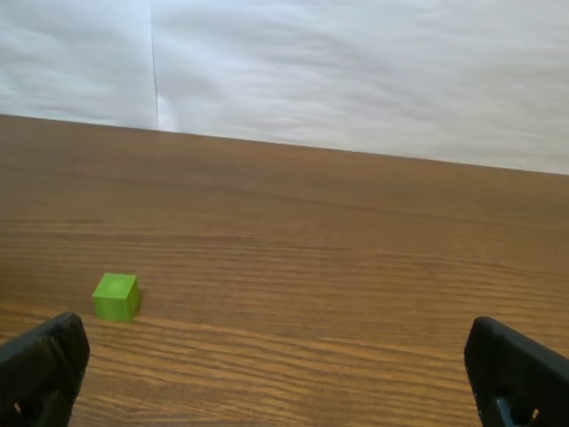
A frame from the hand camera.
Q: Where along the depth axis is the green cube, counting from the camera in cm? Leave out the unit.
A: 29.9
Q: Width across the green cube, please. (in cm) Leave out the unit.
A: 3.5
